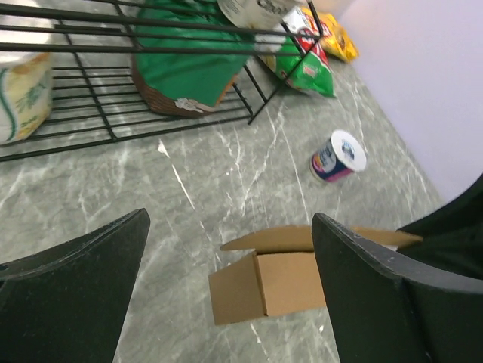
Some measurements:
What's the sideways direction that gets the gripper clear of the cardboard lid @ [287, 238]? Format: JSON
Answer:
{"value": "left"}
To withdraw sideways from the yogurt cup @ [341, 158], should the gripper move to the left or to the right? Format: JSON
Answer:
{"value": "left"}
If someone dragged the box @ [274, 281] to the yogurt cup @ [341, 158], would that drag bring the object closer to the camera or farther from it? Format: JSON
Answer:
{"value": "farther"}
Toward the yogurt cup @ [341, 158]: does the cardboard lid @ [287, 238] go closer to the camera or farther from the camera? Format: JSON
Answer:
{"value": "farther"}
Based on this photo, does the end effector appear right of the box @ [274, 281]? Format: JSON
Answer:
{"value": false}
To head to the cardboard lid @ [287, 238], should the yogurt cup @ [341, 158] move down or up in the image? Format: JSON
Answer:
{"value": "down"}
